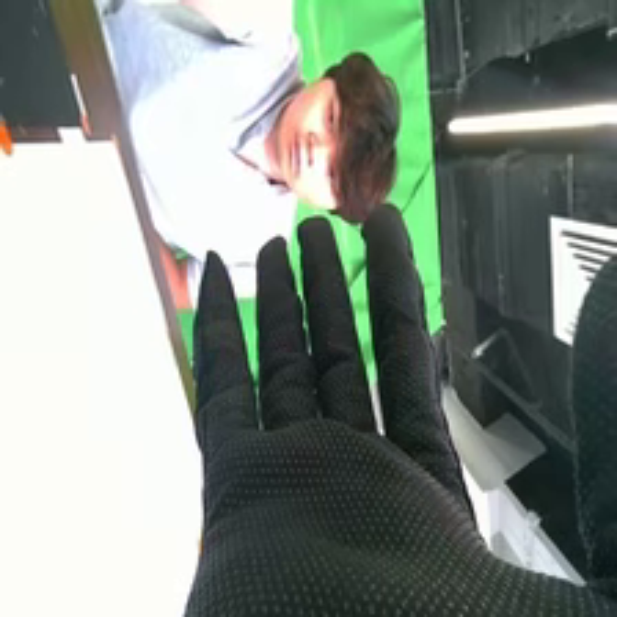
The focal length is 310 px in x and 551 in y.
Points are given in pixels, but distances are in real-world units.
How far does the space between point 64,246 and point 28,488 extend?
0.394 feet

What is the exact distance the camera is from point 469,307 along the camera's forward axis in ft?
8.53

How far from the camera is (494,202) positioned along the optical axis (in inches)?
84.67

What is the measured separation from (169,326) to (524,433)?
3.32 metres

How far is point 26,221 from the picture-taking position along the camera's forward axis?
0.21 metres

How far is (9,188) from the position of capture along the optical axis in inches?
8.18

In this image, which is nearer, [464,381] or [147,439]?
[147,439]

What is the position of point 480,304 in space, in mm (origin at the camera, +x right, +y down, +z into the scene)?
(1431, -9, 2624)

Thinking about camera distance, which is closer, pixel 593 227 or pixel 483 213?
pixel 593 227

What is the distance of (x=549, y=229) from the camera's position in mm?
1837

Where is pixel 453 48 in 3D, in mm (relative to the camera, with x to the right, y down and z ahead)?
(1068, -1097, 2335)

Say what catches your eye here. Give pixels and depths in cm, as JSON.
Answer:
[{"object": "white sheet", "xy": [84, 373], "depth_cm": 24.4}]

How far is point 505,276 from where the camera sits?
7.169ft

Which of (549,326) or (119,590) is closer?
(119,590)

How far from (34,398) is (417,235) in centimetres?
150.4

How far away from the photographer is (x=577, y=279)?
68.79 inches

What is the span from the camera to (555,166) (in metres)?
1.76

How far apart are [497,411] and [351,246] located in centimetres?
237.7
